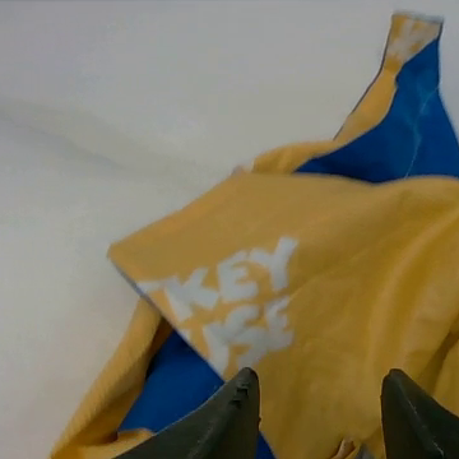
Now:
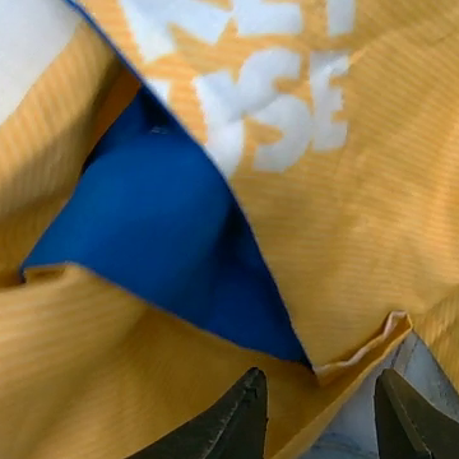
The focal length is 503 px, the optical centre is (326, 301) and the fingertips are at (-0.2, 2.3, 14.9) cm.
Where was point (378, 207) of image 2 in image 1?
[323, 372]
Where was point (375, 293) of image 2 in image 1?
[329, 427]
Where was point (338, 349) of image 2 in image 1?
out of view
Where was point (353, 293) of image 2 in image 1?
[313, 428]
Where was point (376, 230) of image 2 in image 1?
[325, 385]
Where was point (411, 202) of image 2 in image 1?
[347, 364]
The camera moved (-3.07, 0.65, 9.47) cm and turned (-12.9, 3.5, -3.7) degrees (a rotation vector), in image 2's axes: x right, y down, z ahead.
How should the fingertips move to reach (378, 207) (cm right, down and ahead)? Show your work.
Same point in image 1: (323, 372)
Lens distortion: small
Without the rotation = (323, 372) rotated by (12.9, -3.5, 3.7) degrees = (291, 257)
Parallax in x = 291 − 378 = -87 px
Pixels from centre = 291 − 326 = -35 px
Depth = (focal length × move right − pixels from centre × move ahead) ÷ parallax = (503 × (-3.07) − (-35) × 9.47) ÷ (-87) = (-1544.21 − (-331.45)) ÷ (-87) = -1212.76 ÷ (-87) = 13.9 cm
Right of the camera = (x − centre x) × depth ÷ focal length = (378 − 326) × 13.9 ÷ 503 = 1.4 cm
Down from the camera = (y − centre y) × depth ÷ focal length = (207 − 301) × 13.9 ÷ 503 = -2.6 cm
Offset = (right, down, depth) − fingertips = (1.4, -2.6, 13.9) − (-0.2, 2.3, 14.9) = (1.6, -4.9, -1.0) cm
Between the fingers? no
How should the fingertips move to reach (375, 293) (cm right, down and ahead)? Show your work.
Same point in image 1: (329, 427)
Lens distortion: small
Without the rotation = (329, 427) rotated by (12.9, -3.5, 3.7) degrees = (294, 310)
Parallax in x = 294 − 375 = -81 px
Pixels from centre = 294 − 326 = -32 px
Depth = (focal length × move right − pixels from centre × move ahead) ÷ parallax = (503 × (-3.07) − (-32) × 9.47) ÷ (-81) = (-1544.21 − (-303.04)) ÷ (-81) = -1241.17 ÷ (-81) = 15.3 cm
Right of the camera = (x − centre x) × depth ÷ focal length = (375 − 326) × 15.3 ÷ 503 = 1.5 cm
Down from the camera = (y − centre y) × depth ÷ focal length = (293 − 301) × 15.3 ÷ 503 = -0.2 cm
Offset = (right, down, depth) − fingertips = (1.5, -0.2, 15.3) − (-0.2, 2.3, 14.9) = (1.7, -2.5, 0.4) cm
Between the fingers? no
